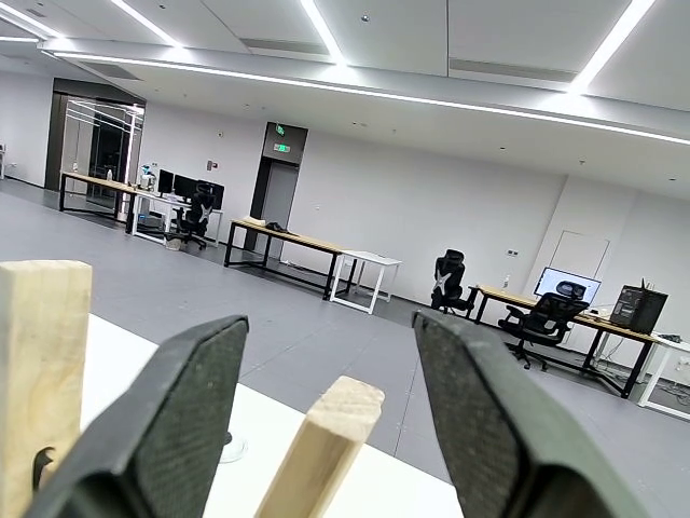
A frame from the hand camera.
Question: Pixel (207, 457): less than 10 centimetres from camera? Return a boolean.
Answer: True

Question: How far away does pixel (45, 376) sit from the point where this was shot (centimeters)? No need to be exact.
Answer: Pixel (45, 376) is at a depth of 17 centimetres.

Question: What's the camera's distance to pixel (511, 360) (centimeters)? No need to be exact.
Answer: The depth at pixel (511, 360) is 7 centimetres.

